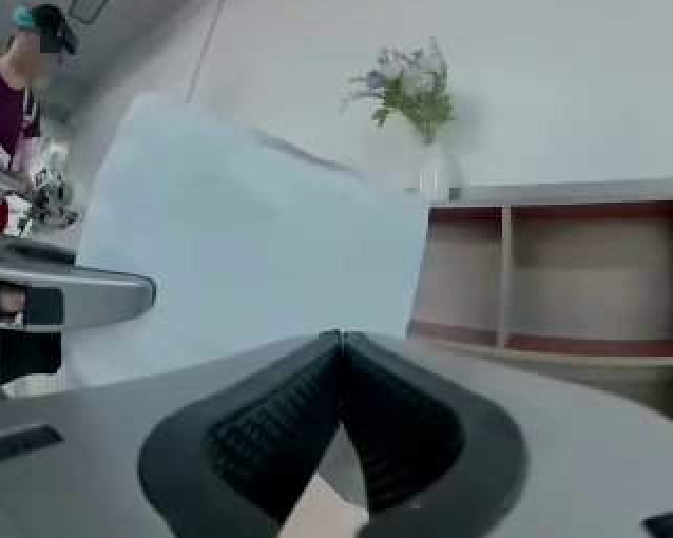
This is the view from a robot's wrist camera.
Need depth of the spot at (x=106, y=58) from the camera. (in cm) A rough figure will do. 241
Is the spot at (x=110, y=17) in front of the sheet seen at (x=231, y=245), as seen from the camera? No.
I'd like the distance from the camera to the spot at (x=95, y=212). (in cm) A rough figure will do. 17
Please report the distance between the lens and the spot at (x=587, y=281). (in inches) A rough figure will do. 19
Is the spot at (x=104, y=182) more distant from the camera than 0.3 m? No.
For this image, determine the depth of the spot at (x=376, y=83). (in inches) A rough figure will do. 20
